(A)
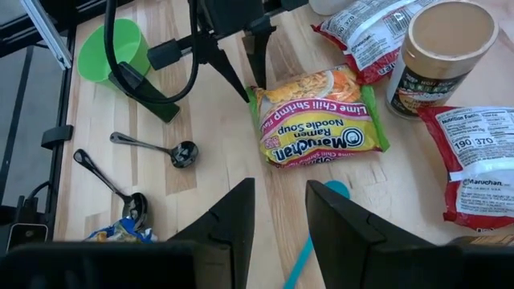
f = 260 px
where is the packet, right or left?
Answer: Right.
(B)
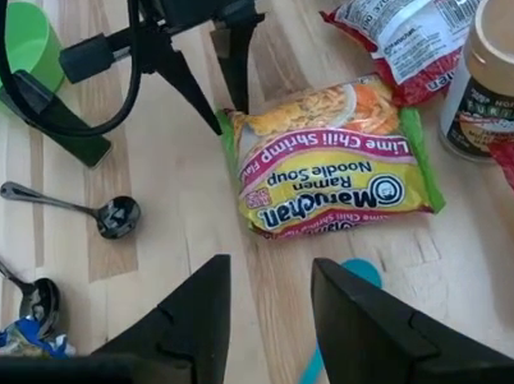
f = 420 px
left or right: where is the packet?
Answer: Right.
